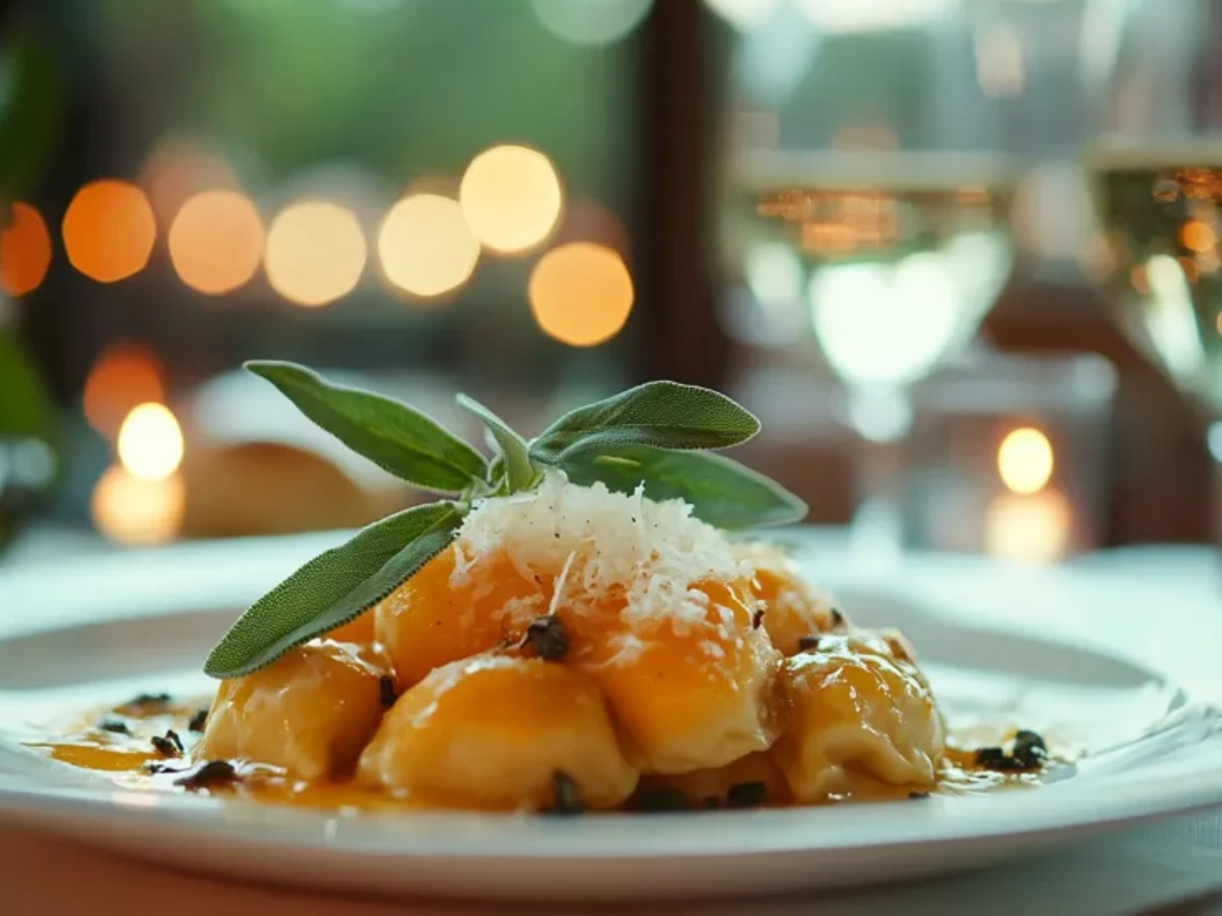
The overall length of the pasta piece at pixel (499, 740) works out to 3.6 cm.
